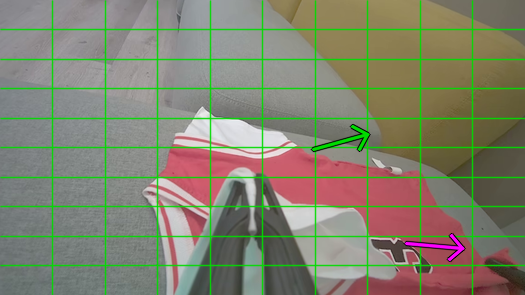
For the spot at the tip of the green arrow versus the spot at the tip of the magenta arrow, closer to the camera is the spot at the tip of the magenta arrow.
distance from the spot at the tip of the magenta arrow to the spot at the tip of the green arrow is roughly 14.5 inches
